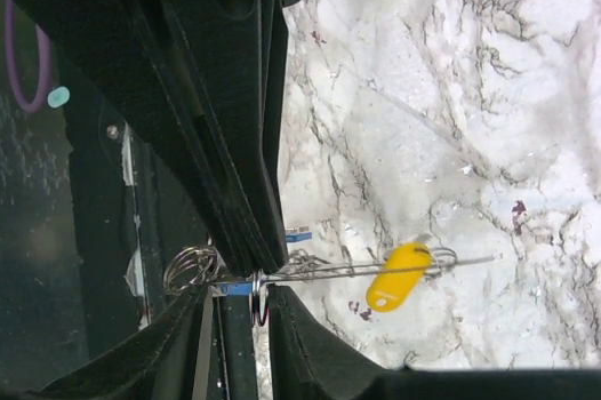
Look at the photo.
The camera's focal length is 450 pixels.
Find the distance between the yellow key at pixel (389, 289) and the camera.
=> 34.5cm or so.
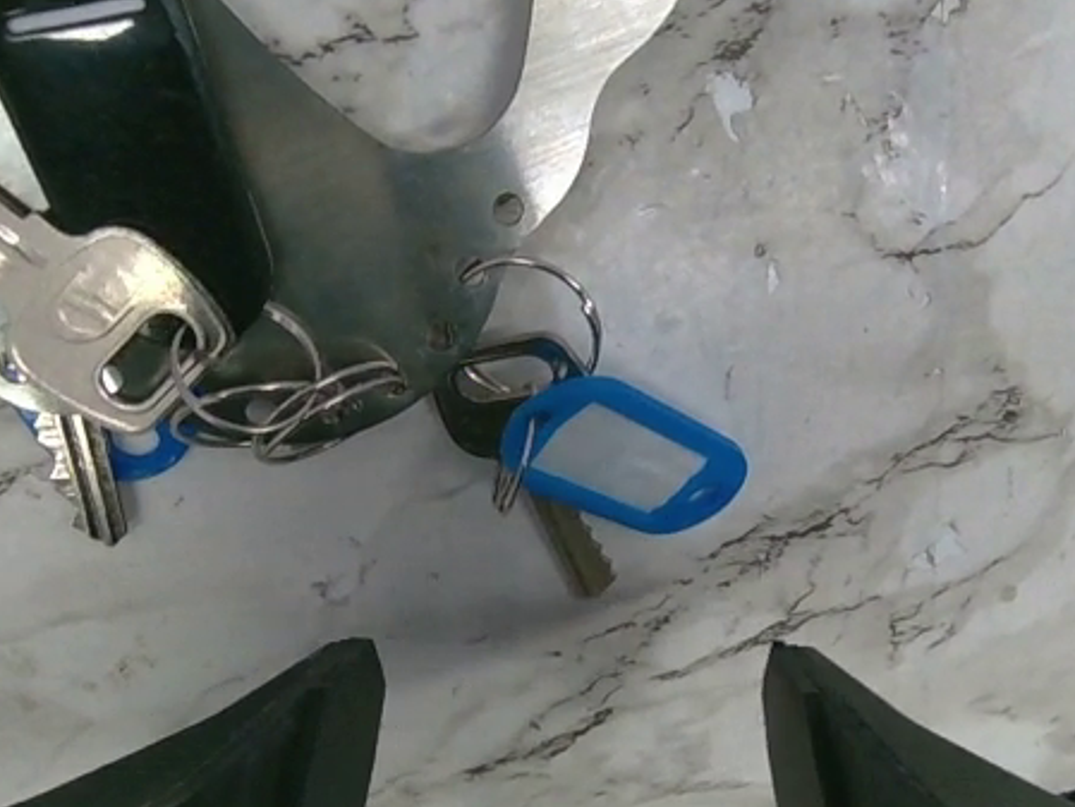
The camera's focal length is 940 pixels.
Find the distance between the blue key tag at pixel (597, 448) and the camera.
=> 15.4cm or so.
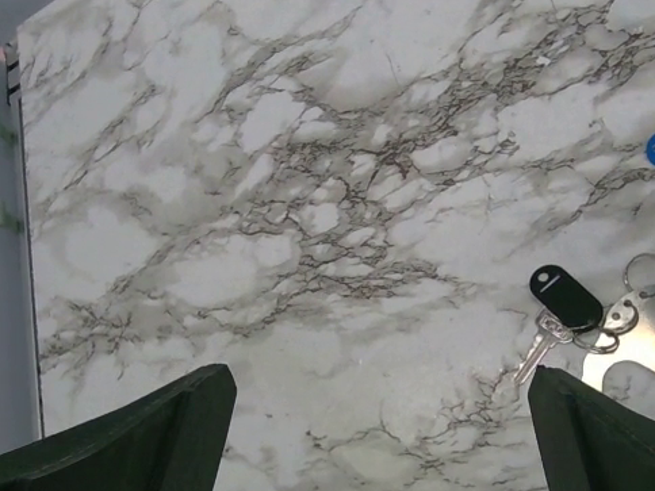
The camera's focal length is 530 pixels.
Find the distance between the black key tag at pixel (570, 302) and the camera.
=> 28.8cm or so.
